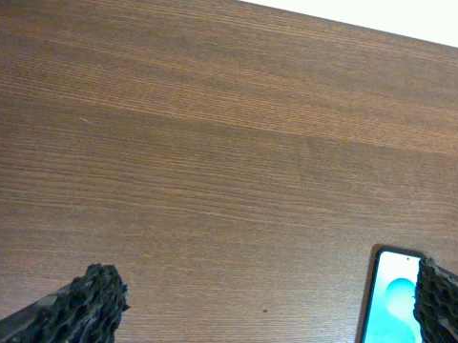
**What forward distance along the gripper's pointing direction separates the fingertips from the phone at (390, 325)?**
17.3 cm

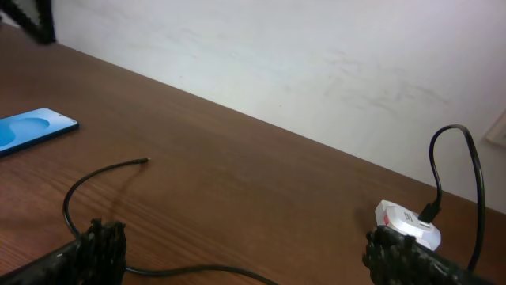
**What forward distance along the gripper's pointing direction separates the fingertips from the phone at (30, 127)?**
27.0 cm

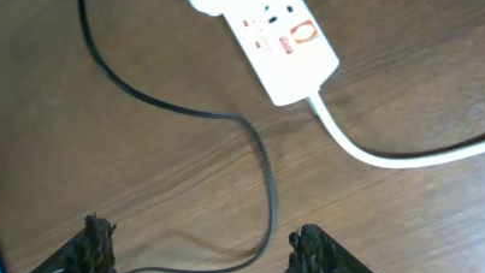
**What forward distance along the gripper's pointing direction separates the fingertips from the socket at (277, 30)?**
26.5 cm

